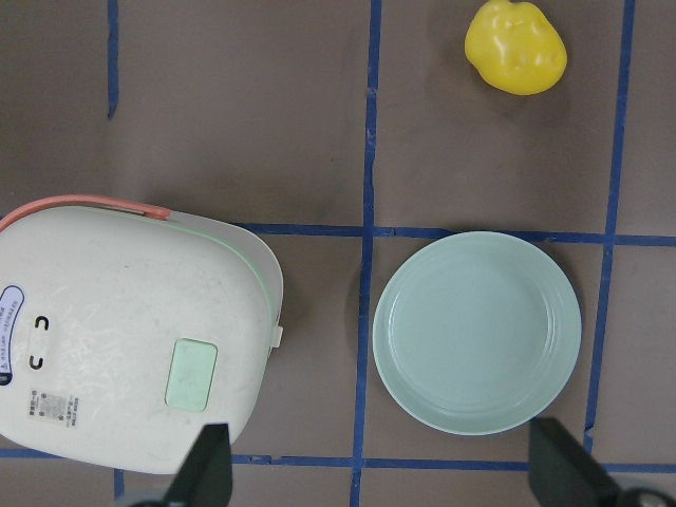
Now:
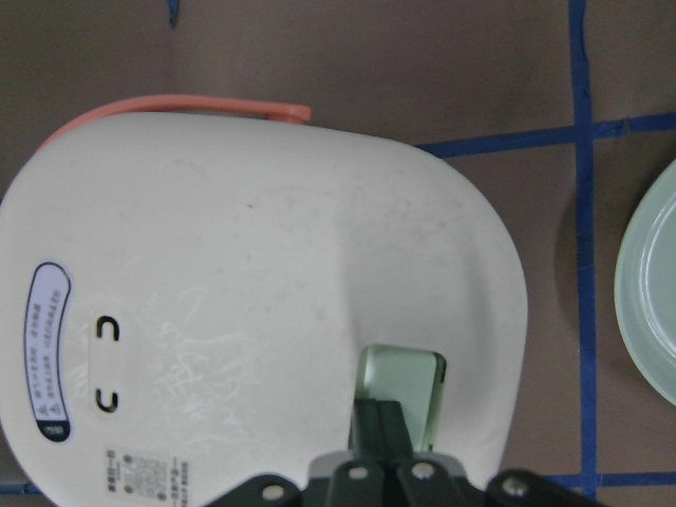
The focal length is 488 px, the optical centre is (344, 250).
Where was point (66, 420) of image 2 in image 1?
[9, 373]
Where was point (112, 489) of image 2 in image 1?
[32, 413]
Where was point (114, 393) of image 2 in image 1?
[41, 358]
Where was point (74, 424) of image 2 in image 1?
[14, 375]
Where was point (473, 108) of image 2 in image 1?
[302, 206]
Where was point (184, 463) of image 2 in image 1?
[76, 398]
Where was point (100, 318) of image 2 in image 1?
[38, 317]
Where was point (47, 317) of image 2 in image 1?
[7, 314]
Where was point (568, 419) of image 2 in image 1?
[346, 417]
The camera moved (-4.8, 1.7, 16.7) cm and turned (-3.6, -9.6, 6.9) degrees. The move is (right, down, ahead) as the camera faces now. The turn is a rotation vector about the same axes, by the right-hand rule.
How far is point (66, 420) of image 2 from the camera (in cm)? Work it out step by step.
In image 1: (9, 373)
Lens distortion: small
Corrected for the turn = (9, 373) rotated by (3.6, 9.6, -6.9) degrees = (135, 362)
Parallax in x = 135 - 66 = 69 px
Pixels from centre = 135 - 344 = -209 px
Depth = (focal length * move right - pixels from centre * move ahead) / parallax = (488 * (-4.8) - (-209) * 16.7) / 69 = (-2342.4 - (-3490.3)) / 69 = 1147.9 / 69 = 16.6 cm
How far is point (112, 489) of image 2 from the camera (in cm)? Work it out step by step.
In image 1: (32, 413)
Lens distortion: small
Corrected for the turn = (32, 413) rotated by (3.6, 9.6, -6.9) degrees = (159, 396)
Parallax in y = 396 - 489 = -93 px
Pixels from centre = 396 - 250 = 146 px
Depth = (focal length * move down - pixels from centre * move ahead) / parallax = (488 * 1.7 - 146 * 16.7) / (-93) = (829.6 - 2438.2) / (-93) = -1608.6 / (-93) = 17.3 cm
